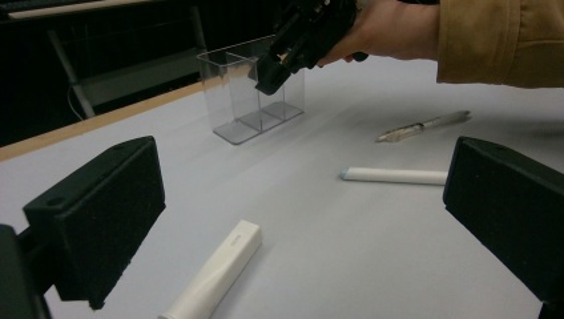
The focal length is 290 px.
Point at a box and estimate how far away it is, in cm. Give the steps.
Location: (245, 112)
Edges: (242, 42), (265, 130)
Size in the image = sqrt((265 - 242)**2 + (130 - 42)**2) = 91 px
Real size ~ 11.8 cm
Depth = focal length * real size / size in the image = 290 * 11.8 / 91 = 37.6 cm
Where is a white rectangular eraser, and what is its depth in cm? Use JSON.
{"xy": [194, 305], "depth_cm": 17.4}
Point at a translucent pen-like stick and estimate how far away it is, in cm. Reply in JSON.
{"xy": [394, 136], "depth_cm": 34.8}
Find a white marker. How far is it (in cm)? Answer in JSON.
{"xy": [431, 177], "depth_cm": 27.8}
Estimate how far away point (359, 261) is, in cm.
21.8
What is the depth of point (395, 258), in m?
0.218
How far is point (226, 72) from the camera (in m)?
0.319
